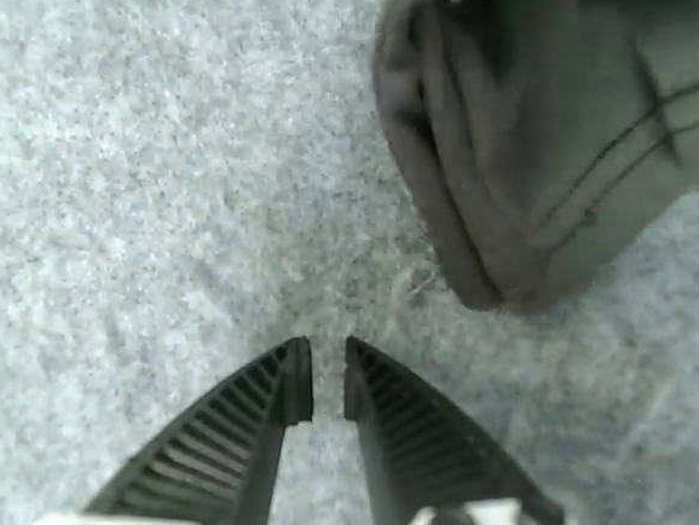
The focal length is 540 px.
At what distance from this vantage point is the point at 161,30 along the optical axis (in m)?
0.127

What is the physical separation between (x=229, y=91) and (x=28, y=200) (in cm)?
5.4

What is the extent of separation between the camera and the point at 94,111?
12.8 cm

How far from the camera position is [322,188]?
12.7 cm

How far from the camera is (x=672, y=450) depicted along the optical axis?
0.127 metres

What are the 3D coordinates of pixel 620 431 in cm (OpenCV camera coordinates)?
(6.3, 3.9, 12.7)

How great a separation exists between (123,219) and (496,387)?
9.6 centimetres

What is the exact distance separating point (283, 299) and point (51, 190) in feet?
0.200

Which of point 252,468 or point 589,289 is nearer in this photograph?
point 252,468

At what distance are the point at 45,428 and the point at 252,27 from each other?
0.353 ft

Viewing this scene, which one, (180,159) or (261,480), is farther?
(180,159)

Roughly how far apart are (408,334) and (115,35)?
9.8cm

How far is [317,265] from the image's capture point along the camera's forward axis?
0.419ft

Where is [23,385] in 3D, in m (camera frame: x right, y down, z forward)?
(-0.079, 0.030, 0.131)

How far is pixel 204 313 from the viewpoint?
0.422 ft

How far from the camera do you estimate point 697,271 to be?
0.125 meters

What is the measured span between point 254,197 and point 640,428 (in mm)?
104

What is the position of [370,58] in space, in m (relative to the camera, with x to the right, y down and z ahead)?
(0.005, -0.046, 0.125)

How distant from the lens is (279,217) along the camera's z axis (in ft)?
0.418

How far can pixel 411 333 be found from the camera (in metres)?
0.128

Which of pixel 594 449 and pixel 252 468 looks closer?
pixel 252 468
